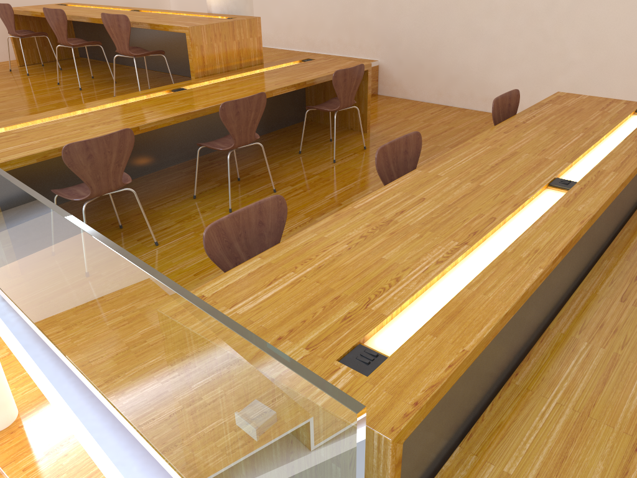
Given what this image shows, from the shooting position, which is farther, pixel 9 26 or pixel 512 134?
pixel 9 26

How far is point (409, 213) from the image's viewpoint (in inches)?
80.4

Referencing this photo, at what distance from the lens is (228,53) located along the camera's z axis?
4.50 meters

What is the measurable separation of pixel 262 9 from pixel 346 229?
19.1ft

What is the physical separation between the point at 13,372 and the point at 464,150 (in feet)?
20.4

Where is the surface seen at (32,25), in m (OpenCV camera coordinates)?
(-3.21, -2.40, 6.20)

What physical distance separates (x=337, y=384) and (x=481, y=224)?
964 millimetres

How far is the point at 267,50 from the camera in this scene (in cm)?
686

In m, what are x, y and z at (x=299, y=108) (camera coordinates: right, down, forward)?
(-0.18, -1.24, 5.27)

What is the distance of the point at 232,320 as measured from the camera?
1.19m

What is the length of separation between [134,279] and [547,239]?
1317mm

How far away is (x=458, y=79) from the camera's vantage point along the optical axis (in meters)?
5.60

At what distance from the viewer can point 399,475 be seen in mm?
1199

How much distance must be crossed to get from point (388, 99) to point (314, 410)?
5.39 metres

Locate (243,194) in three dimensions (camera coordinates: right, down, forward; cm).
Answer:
(-51, -31, 378)

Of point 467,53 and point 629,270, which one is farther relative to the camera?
point 467,53

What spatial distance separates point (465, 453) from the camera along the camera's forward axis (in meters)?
1.46

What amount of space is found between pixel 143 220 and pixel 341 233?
194 cm

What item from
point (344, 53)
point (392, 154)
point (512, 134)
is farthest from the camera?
point (344, 53)

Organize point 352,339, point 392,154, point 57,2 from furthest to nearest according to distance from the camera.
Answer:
point 57,2
point 392,154
point 352,339

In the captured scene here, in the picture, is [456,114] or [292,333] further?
[456,114]

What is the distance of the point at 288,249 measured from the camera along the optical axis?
182cm

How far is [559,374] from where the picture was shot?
5.63 ft
